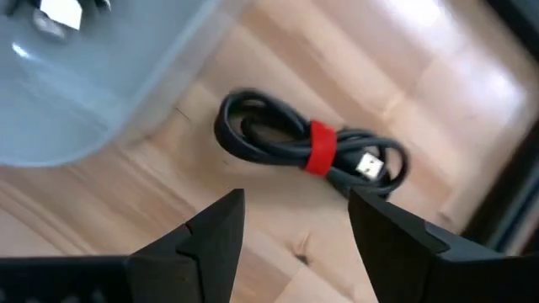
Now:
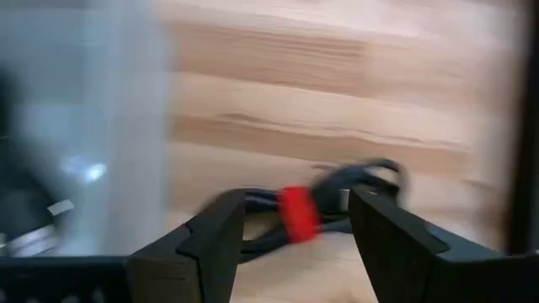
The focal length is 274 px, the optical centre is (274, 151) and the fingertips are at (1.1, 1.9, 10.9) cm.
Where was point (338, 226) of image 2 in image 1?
[344, 180]
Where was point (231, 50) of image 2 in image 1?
out of view
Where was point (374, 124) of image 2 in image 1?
[401, 120]
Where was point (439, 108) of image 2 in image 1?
[450, 142]
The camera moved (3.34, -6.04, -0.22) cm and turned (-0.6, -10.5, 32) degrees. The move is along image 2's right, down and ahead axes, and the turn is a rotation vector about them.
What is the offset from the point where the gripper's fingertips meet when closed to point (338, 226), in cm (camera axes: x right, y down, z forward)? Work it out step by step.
In image 1: (344, 180)
Lens distortion: small
With the camera's turn undone = (344, 180) rotated by (0.6, 10.5, -32) degrees = (403, 120)
Parallax in y = 120 - 226 = -106 px
Pixels from centre = 120 - 151 = -31 px
Depth = (focal length × move down - pixels from centre × move ahead) / parallax = (274 × (-6.04) - (-31) × (-0.22)) / (-106) = (-1654.96 - 6.82) / (-106) = -1661.78 / (-106) = 15.7 cm
Right of the camera = (x - centre x) × depth / focal length = (338 - 274) × 15.7 / 274 = 3.7 cm
Down from the camera = (y - centre y) × depth / focal length = (226 - 151) × 15.7 / 274 = 4.3 cm
Offset = (right, down, depth) - fingertips = (3.7, 4.3, 15.7) - (1.1, 1.9, 10.9) = (2.6, 2.4, 4.8) cm
Would the fingertips close on that exact spot? no
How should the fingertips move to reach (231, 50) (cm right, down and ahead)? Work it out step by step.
In image 1: out of view, so can't triangulate
Depth ≈ 17.7 cm
Right of the camera = (x - centre x) × depth / focal length = (231 - 274) × 17.7 / 274 = -2.8 cm
Down from the camera = (y - centre y) × depth / focal length = (50 - 151) × 17.7 / 274 = -6.5 cm
Offset = (right, down, depth) - fingertips = (-2.8, -6.5, 17.7) - (1.1, 1.9, 10.9) = (-3.9, -8.4, 6.8) cm
Would the fingertips close on that exact spot? no
